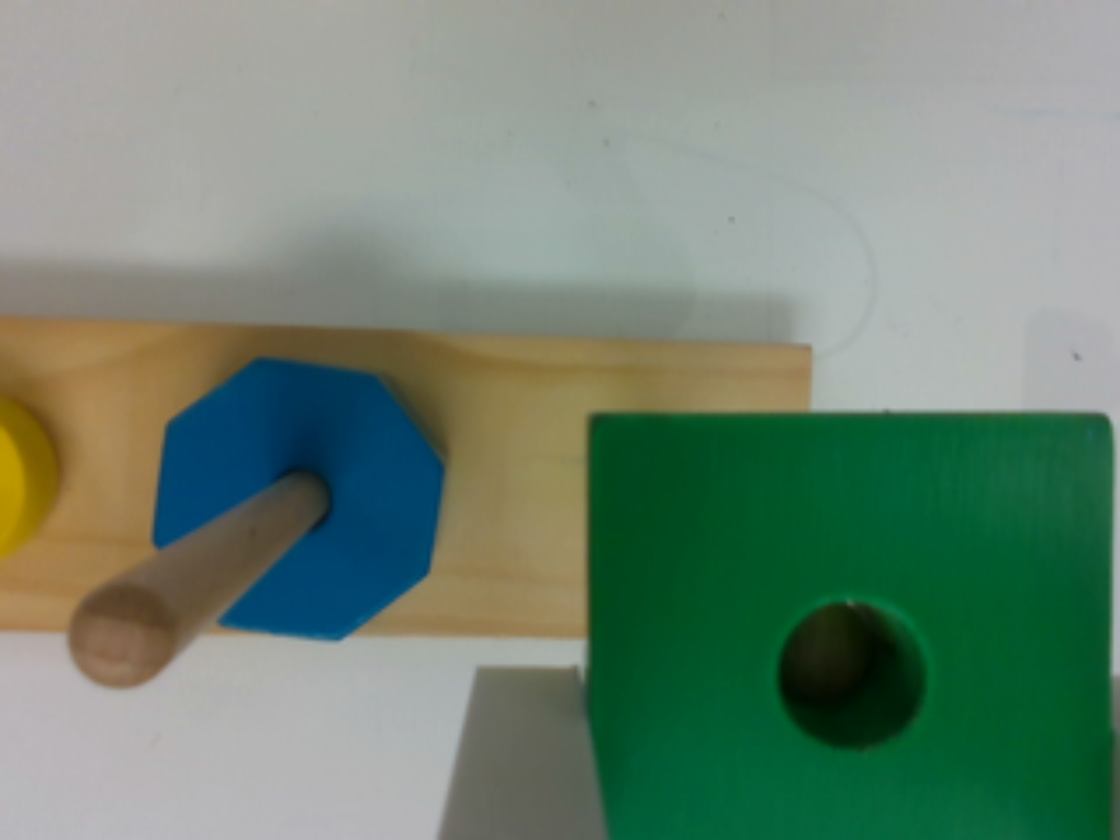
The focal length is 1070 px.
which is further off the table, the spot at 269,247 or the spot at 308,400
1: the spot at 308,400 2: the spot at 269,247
1: the spot at 308,400

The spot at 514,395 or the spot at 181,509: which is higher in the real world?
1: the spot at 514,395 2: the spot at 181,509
2: the spot at 181,509

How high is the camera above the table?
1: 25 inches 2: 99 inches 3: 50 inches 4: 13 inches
4: 13 inches

